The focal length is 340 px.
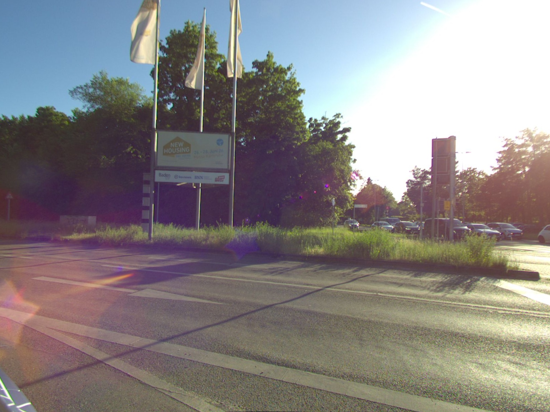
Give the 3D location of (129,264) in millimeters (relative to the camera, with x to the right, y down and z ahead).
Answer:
(-3953, 1551, 9260)

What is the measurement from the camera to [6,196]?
114ft

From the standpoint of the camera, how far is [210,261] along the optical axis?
979cm

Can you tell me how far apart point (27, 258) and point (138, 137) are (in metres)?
30.5

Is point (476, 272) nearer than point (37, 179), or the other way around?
point (476, 272)

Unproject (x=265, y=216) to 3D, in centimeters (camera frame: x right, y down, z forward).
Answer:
(-95, 93, 3275)

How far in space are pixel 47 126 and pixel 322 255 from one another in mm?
56421

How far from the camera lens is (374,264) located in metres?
9.54

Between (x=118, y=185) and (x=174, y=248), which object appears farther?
(x=118, y=185)

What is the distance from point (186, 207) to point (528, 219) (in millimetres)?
75344

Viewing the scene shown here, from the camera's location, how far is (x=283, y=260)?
10.5 metres

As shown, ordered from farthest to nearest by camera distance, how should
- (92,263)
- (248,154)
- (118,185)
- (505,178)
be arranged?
(505,178)
(118,185)
(248,154)
(92,263)

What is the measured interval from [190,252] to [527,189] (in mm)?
75932

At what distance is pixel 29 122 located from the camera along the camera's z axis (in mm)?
51939

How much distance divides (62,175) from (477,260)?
145 ft

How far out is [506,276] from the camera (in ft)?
26.6

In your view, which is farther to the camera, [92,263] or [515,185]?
[515,185]

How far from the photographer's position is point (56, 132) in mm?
48311

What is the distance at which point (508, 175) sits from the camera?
2876 inches

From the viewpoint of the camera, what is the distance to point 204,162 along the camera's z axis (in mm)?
14082

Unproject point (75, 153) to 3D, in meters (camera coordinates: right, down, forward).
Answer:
(-22.13, -5.68, 37.46)

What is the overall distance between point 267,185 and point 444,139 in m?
15.4

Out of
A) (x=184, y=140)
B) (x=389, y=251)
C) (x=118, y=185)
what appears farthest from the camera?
(x=118, y=185)
